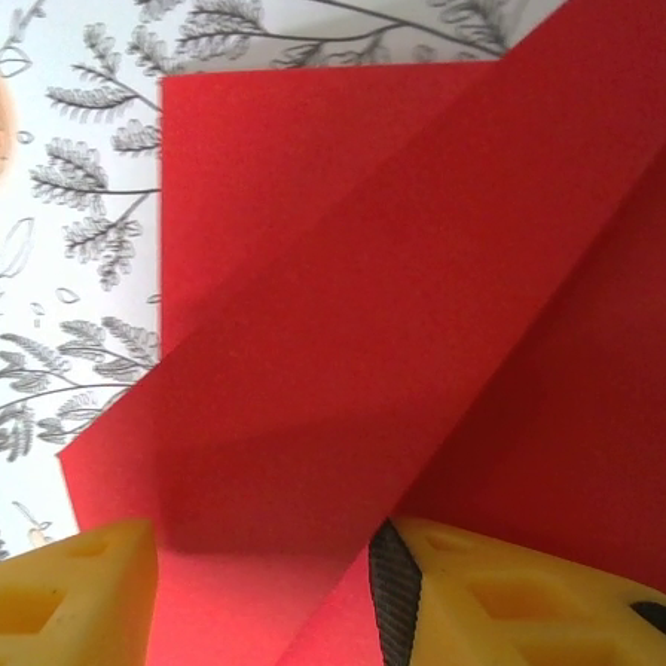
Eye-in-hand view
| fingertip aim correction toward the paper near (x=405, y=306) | Right by 1.9 cm; up by 4.0 cm. |
